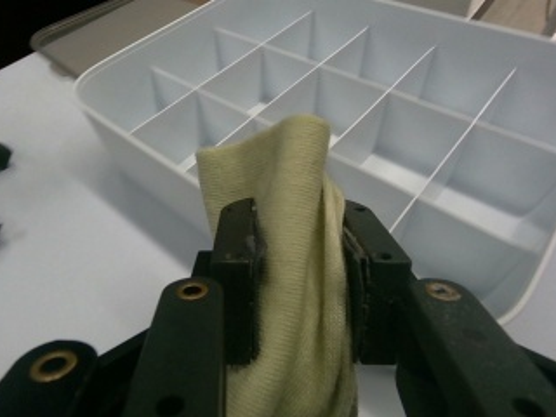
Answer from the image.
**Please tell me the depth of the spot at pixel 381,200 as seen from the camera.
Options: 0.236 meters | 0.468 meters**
0.236 meters

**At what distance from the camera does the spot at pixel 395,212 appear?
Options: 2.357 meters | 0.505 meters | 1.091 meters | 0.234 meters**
0.234 meters

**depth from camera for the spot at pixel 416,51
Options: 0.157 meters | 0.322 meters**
0.322 meters

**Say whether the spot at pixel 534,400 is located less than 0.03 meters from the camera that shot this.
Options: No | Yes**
No

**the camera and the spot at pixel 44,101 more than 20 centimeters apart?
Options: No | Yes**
Yes

